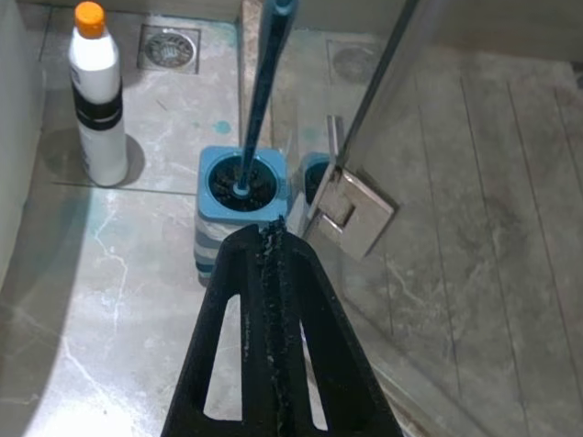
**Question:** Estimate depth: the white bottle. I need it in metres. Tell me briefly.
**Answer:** The depth of the white bottle is 0.615m.

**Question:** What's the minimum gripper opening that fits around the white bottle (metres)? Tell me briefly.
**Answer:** A grasp on the white bottle requires a jaw opening of about 0.051m.

